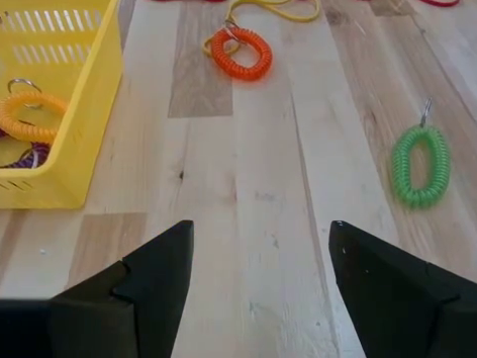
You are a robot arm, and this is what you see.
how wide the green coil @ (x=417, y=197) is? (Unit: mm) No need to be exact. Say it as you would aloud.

thirty-four millimetres

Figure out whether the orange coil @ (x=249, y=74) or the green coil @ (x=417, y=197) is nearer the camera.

the green coil

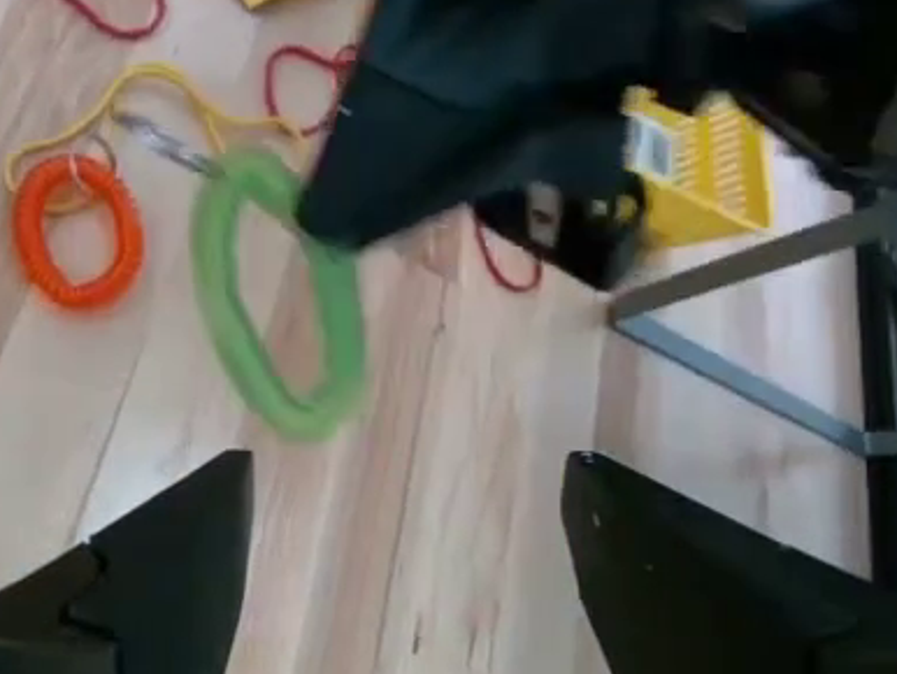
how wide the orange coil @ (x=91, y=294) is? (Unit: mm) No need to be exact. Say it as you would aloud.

forty-three millimetres

